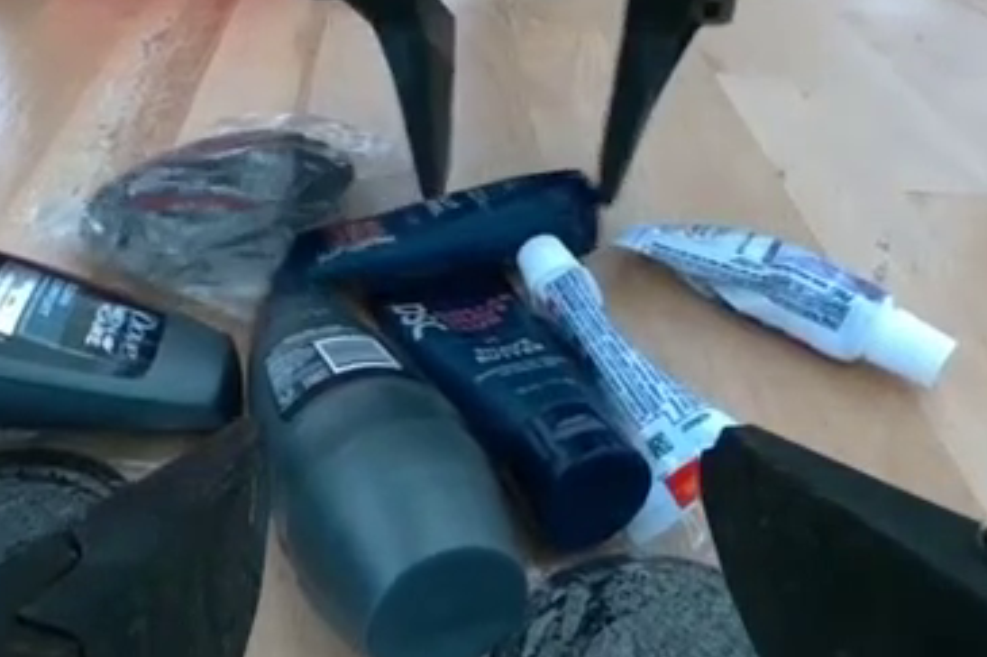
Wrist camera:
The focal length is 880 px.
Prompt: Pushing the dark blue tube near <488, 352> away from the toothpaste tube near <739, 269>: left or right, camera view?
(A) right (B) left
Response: (B)

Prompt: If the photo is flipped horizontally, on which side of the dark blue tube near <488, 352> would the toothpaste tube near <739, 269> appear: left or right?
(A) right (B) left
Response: (B)

